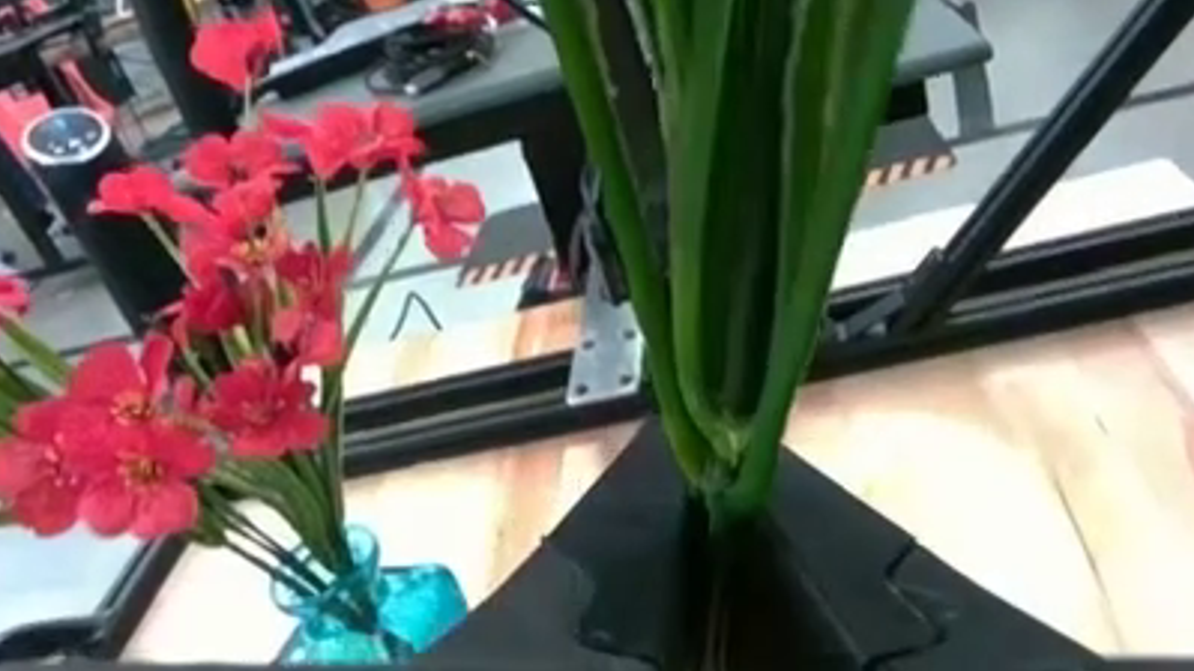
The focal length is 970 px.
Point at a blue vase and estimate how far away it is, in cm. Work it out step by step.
Location: (381, 612)
Edges: (273, 594), (462, 594)
Apparent span = 462 - 273 = 189 px
Real span ≈ 8.0 cm
Distance = focal length * real span / apparent span = 970 * 8.0 / 189 = 41.1 cm
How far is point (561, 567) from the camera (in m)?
0.07
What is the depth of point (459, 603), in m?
0.42
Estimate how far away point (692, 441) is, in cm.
8.8
